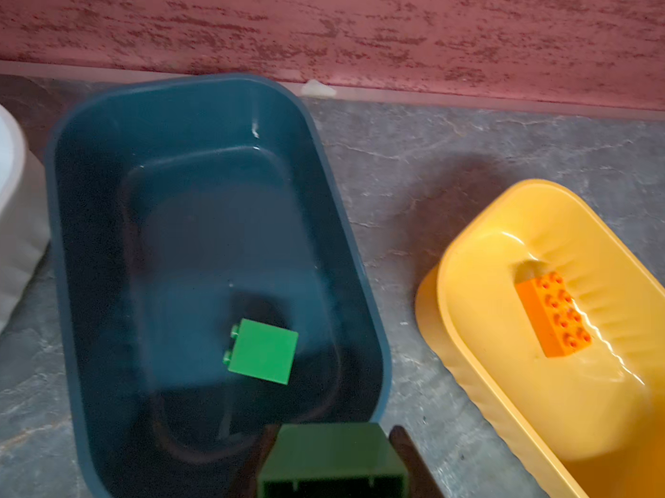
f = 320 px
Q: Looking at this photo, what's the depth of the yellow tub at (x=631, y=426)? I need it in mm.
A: 276mm
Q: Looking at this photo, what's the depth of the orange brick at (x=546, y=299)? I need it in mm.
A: 272mm
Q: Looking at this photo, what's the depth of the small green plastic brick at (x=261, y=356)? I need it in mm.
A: 207mm
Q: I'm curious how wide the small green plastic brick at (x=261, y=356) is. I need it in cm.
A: 3.9cm
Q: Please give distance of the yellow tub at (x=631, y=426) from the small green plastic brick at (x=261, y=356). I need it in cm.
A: 32.1cm
